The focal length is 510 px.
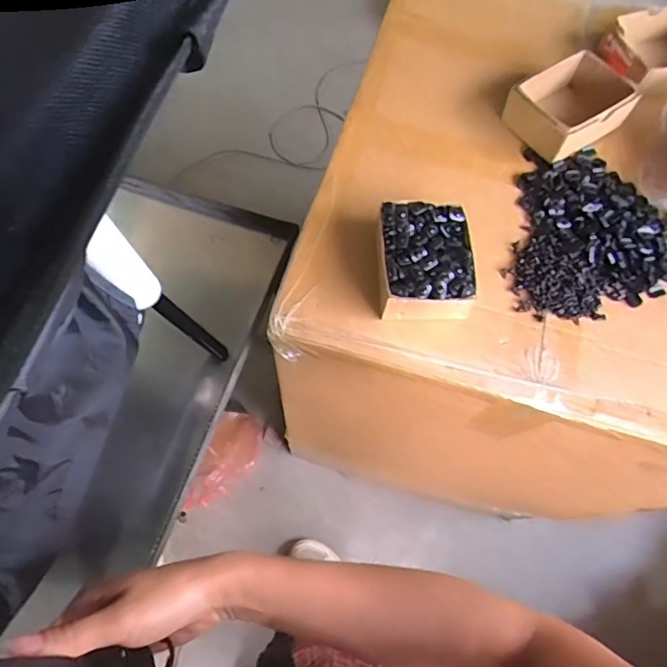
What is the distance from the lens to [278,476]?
134.3 centimetres

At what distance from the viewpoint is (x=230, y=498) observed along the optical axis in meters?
1.35

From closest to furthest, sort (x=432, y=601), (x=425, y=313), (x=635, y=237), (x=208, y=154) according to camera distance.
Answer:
(x=432, y=601) < (x=425, y=313) < (x=635, y=237) < (x=208, y=154)

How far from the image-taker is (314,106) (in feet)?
5.75

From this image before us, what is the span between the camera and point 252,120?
5.703 ft

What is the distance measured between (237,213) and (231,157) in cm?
106.4

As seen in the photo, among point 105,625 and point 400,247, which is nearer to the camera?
point 105,625

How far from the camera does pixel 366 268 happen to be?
607 mm

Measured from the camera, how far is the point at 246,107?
1.74m

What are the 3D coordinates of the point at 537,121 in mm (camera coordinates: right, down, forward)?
(253, -264, 639)

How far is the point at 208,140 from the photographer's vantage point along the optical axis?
1.72m

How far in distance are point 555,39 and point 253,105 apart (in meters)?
1.19

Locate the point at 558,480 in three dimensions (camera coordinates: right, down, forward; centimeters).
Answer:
(32.8, 21.4, 74.9)

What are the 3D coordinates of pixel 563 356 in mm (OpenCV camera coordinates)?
(256, 25, 572)

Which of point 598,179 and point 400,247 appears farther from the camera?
point 598,179

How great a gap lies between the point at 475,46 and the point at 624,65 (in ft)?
0.66

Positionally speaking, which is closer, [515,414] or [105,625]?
[105,625]

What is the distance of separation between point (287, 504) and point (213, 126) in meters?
1.24

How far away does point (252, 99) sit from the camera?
1738 mm

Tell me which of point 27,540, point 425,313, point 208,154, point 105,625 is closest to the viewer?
point 105,625

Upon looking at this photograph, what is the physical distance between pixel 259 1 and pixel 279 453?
1.54 metres

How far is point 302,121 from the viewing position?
1.75m

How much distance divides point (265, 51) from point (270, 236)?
131.7 centimetres
